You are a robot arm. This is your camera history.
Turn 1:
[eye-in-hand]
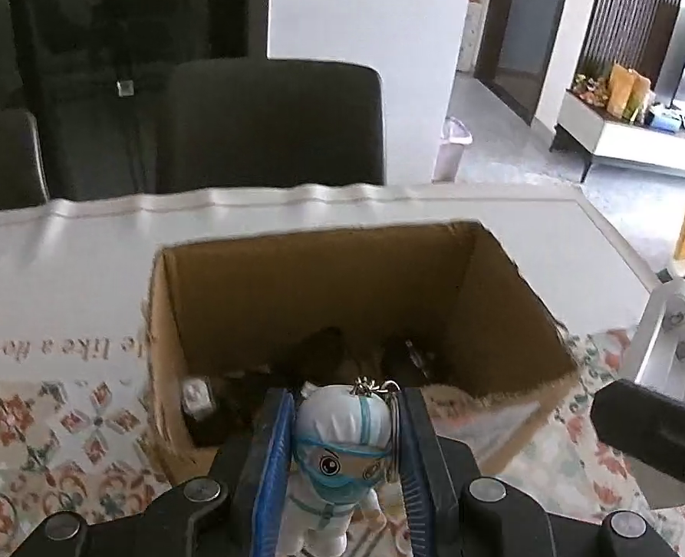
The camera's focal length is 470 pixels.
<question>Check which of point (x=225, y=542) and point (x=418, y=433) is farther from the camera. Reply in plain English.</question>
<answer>Of point (x=225, y=542) and point (x=418, y=433), the camera is farther from point (x=418, y=433).</answer>
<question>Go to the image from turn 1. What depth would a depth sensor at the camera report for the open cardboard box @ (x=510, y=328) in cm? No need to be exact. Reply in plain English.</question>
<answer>The distance between the lens and the open cardboard box @ (x=510, y=328) is 32 centimetres.</answer>
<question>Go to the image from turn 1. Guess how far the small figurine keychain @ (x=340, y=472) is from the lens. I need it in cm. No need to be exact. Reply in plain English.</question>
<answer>The small figurine keychain @ (x=340, y=472) has a depth from the camera of 10 centimetres.</answer>
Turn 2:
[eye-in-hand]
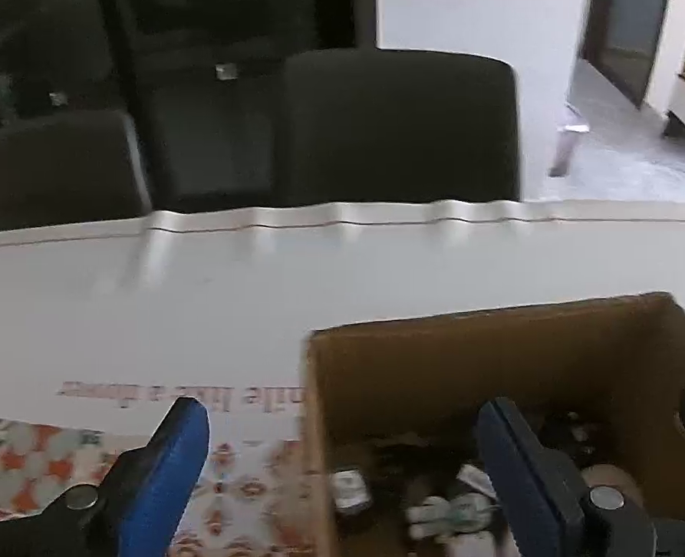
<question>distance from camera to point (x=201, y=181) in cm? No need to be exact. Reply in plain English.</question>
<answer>Point (x=201, y=181) has a depth from the camera of 165 centimetres.</answer>
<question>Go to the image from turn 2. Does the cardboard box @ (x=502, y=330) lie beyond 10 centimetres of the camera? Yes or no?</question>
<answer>yes</answer>
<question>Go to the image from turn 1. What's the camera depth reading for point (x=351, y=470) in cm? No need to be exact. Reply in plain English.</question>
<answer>In camera coordinates, point (x=351, y=470) has a depth of 10 centimetres.</answer>
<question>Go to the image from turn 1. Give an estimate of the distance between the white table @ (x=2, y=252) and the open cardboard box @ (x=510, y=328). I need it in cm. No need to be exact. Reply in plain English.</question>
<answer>The real-world distance between the white table @ (x=2, y=252) and the open cardboard box @ (x=510, y=328) is approximately 59 centimetres.</answer>
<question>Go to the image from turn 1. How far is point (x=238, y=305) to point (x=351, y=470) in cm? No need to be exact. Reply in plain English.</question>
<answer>From point (x=238, y=305) to point (x=351, y=470) it is 25 centimetres.</answer>
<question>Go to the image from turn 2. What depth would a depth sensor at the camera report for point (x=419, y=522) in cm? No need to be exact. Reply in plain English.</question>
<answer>The distance from the camera to point (x=419, y=522) is 26 centimetres.</answer>
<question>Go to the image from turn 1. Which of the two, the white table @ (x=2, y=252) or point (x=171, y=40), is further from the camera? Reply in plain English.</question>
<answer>In terms of distance to the camera, between the white table @ (x=2, y=252) and point (x=171, y=40) the larger belongs to point (x=171, y=40).</answer>
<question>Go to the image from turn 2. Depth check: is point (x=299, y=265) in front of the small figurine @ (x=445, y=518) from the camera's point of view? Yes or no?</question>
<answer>no</answer>
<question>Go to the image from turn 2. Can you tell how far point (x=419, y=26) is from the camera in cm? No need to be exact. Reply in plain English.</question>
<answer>The camera is separated from point (x=419, y=26) by 116 centimetres.</answer>
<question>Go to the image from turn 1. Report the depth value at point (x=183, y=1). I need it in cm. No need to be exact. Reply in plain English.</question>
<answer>Point (x=183, y=1) sits 119 centimetres from the camera.</answer>
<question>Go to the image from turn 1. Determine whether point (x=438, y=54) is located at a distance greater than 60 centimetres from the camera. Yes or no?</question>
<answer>yes</answer>
